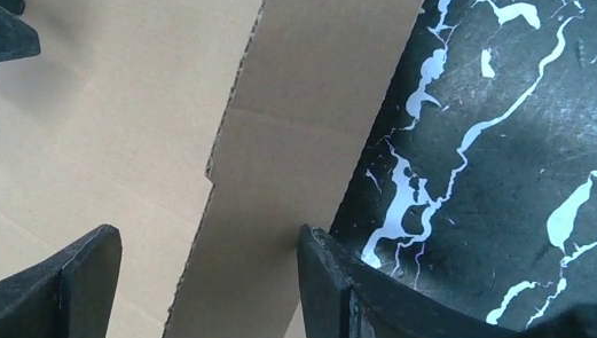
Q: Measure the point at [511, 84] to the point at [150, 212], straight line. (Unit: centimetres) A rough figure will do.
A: It's about 18 cm.
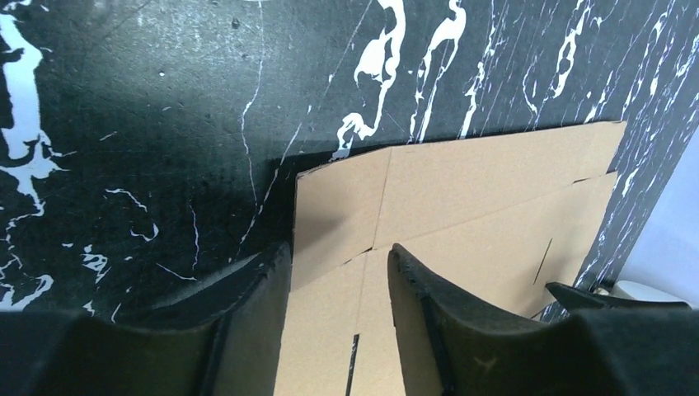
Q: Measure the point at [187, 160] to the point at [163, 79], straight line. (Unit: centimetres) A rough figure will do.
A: It's about 3 cm.
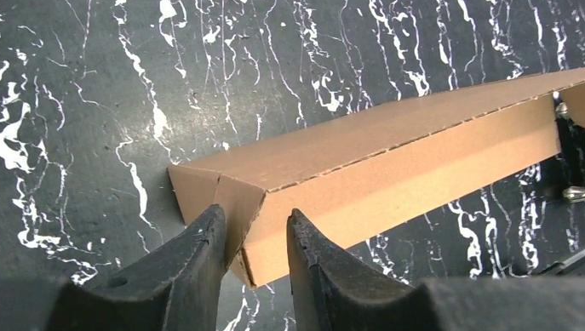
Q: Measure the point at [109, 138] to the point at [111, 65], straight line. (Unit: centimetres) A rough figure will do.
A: It's about 7 cm.
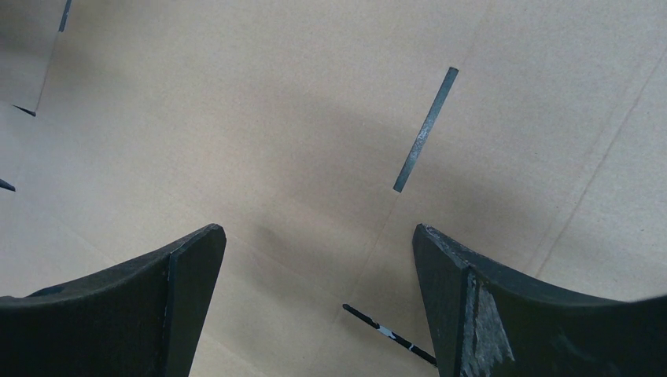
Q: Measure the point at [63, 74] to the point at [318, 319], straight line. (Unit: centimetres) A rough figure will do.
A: It's about 24 cm.
